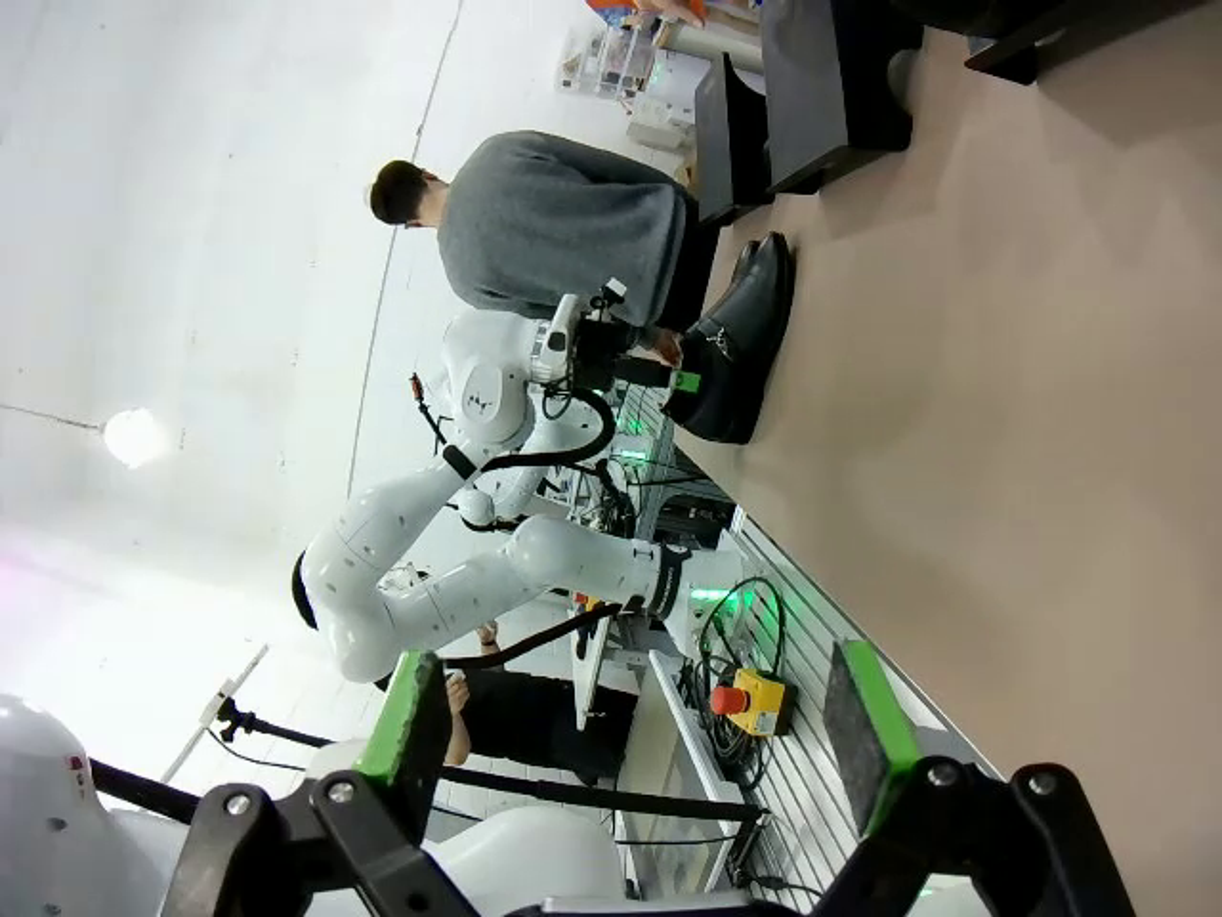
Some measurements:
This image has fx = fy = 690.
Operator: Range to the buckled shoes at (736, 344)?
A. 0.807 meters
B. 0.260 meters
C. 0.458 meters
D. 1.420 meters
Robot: A. 0.807 meters
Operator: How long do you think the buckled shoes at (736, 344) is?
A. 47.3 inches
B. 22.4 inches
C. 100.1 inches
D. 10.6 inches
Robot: D. 10.6 inches
